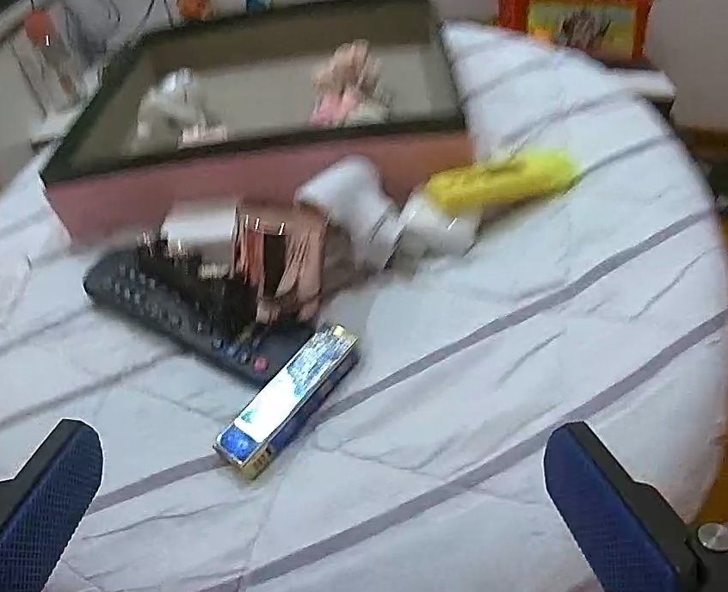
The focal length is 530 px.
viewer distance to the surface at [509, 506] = 7.6in.
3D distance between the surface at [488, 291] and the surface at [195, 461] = 6.4in.
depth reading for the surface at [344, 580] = 7.1in.
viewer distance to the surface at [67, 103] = 43.0in.
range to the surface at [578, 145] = 13.0in.
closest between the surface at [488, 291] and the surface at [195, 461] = The surface at [195, 461].
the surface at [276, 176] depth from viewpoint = 11.9in.
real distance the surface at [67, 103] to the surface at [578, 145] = 47.8in.
